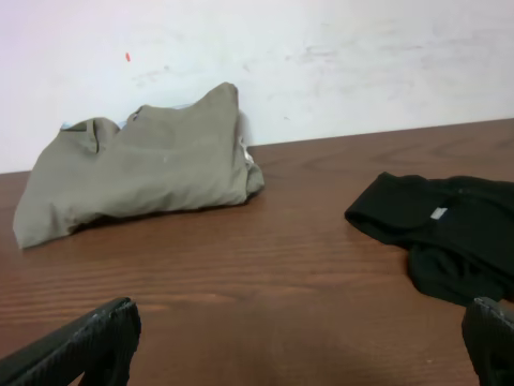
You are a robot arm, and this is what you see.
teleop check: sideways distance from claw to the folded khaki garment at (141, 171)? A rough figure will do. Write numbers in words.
Left twenty centimetres
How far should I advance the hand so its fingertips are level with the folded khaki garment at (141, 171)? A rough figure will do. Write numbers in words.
Thirty-two centimetres
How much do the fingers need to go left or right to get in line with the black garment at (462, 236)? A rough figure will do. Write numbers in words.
Right fifteen centimetres
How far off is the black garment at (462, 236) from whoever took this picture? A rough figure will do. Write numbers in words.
Thirty-two centimetres
